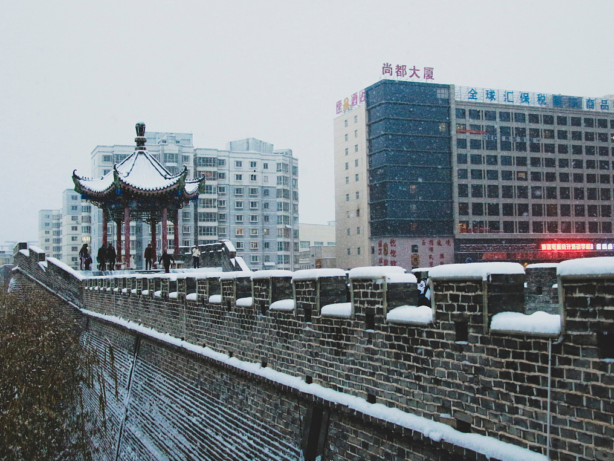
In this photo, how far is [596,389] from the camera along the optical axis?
141 inches

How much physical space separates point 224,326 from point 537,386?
20.7ft

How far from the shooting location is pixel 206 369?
390 inches

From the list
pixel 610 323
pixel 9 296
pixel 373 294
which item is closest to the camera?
pixel 610 323

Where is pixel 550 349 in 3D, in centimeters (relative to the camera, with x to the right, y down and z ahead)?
(179, 87, 386)

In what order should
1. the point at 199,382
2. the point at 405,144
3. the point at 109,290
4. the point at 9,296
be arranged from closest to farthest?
the point at 199,382
the point at 109,290
the point at 9,296
the point at 405,144

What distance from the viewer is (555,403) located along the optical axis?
12.6 feet

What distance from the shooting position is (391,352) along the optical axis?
5.48m

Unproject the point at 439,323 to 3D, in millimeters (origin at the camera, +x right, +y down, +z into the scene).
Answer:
(1222, 854, 4877)

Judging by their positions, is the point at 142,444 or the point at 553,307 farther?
the point at 142,444

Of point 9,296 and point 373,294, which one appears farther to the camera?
point 9,296

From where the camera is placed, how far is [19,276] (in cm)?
3214

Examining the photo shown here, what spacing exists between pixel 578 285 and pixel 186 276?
28.0ft

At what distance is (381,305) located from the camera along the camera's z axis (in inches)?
220

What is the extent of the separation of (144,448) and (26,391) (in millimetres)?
3814

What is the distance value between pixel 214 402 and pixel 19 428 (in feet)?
9.82

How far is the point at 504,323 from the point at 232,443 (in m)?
5.67

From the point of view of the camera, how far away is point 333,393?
245 inches

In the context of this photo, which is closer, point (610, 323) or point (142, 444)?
point (610, 323)

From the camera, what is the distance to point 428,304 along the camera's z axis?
29.0ft

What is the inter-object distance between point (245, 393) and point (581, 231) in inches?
2206

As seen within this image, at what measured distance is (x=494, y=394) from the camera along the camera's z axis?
14.2 ft

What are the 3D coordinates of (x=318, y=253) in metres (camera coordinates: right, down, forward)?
(1.62, 3.17, 72.61)
